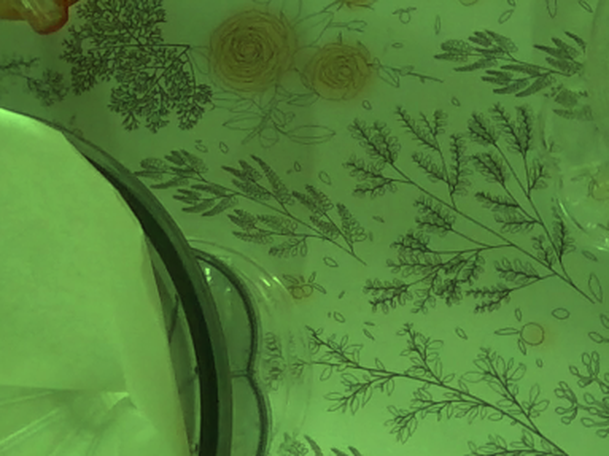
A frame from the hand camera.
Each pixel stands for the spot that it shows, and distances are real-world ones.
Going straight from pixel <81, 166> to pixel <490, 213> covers 0.20 meters.
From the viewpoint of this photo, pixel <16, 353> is 0.14 meters away.
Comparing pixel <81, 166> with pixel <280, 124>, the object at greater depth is pixel <280, 124>.
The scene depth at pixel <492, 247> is 0.26 meters.
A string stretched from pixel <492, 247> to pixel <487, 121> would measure 0.05 meters.
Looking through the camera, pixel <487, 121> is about 0.27 meters away.
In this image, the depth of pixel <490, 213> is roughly 0.26 meters.
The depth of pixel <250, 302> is 0.27 meters.
